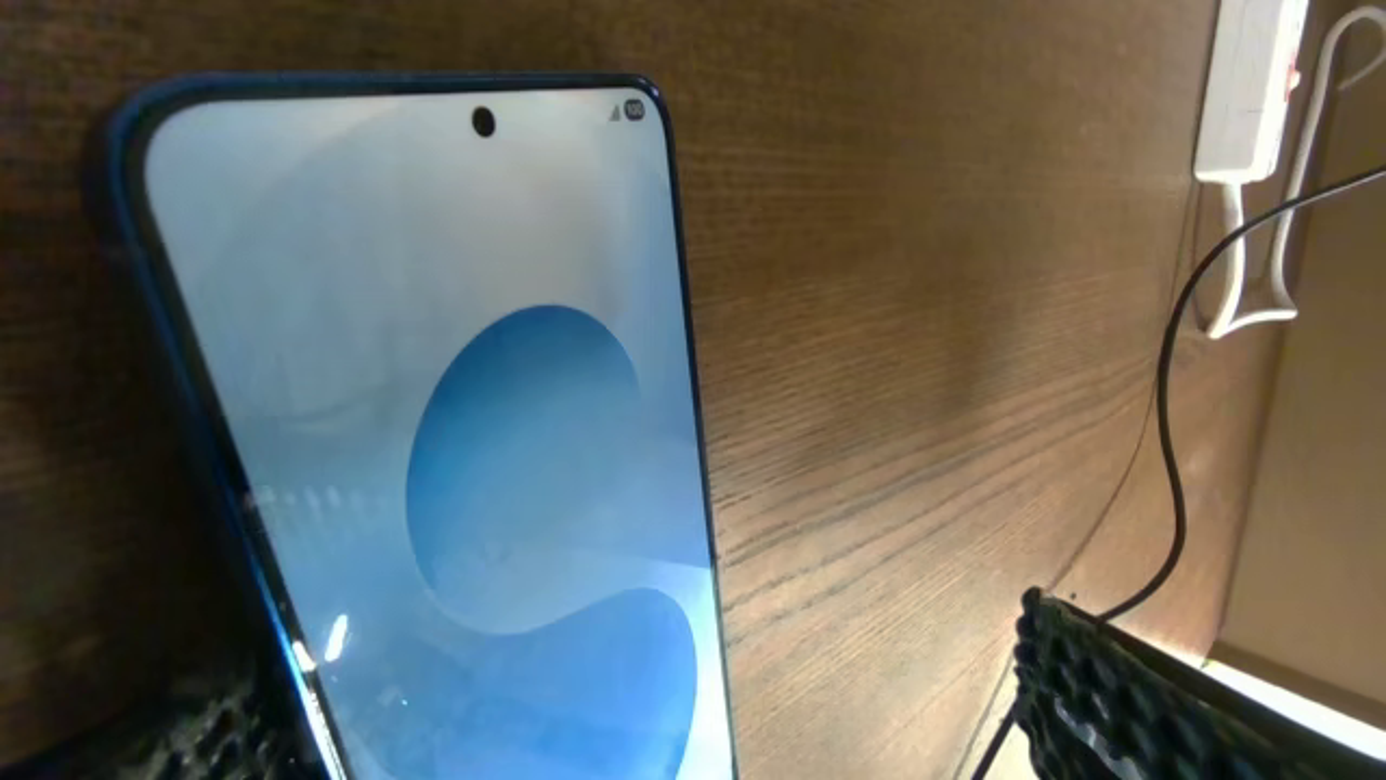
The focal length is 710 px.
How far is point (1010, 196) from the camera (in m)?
0.213
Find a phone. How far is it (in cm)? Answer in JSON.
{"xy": [397, 241], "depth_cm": 8.3}
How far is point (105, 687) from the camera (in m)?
0.080
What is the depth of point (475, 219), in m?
0.090
